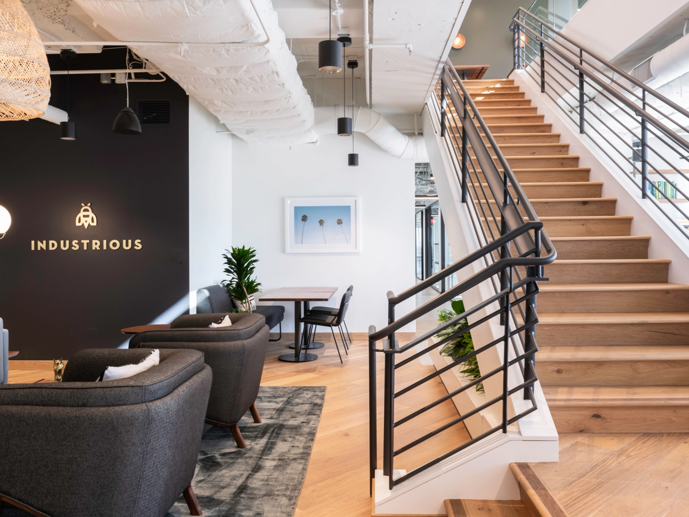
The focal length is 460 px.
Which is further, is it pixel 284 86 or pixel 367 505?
pixel 284 86

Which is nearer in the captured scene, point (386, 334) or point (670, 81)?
point (386, 334)

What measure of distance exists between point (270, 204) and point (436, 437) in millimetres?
5047

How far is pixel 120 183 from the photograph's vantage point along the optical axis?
18.9ft

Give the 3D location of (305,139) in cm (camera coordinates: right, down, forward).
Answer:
(-55, -167, 654)

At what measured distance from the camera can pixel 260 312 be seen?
20.9 feet

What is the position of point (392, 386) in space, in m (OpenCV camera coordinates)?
(0.21, 0.55, 1.99)

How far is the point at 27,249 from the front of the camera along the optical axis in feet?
19.0

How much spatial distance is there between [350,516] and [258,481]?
2.07 ft

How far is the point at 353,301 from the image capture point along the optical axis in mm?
7206

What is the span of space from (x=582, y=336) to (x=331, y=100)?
5.94 m

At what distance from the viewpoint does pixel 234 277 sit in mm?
6595

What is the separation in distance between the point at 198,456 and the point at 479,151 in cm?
255

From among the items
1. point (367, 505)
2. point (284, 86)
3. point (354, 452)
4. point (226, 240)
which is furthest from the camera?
point (226, 240)

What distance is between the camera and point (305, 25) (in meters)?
4.65

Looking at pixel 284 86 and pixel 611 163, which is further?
pixel 284 86

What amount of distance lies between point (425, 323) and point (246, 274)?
3.82 meters

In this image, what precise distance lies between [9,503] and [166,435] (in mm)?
610

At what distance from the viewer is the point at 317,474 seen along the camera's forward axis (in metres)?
2.76

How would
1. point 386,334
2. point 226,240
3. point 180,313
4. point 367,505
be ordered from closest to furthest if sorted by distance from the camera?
point 386,334 → point 367,505 → point 180,313 → point 226,240

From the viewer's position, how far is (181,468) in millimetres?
2086

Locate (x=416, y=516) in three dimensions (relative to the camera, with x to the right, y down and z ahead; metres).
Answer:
(0.31, 1.11, 1.98)

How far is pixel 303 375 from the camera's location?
5.07 m
